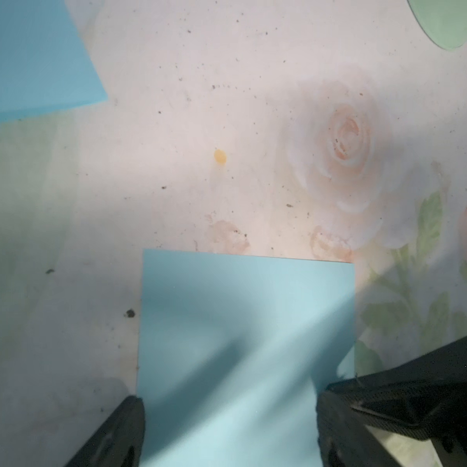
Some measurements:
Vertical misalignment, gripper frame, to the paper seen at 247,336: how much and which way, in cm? up by 0.1
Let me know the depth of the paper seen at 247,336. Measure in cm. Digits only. 11.9
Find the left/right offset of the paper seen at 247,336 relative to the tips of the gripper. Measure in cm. right by 0.8
